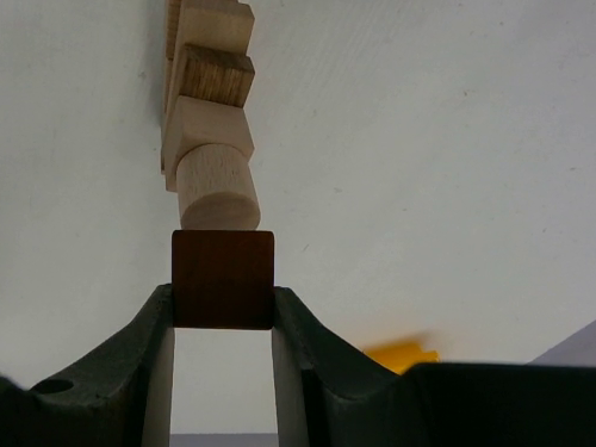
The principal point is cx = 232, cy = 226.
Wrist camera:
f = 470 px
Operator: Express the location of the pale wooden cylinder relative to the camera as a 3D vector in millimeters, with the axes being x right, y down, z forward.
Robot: [-6, -13, 163]
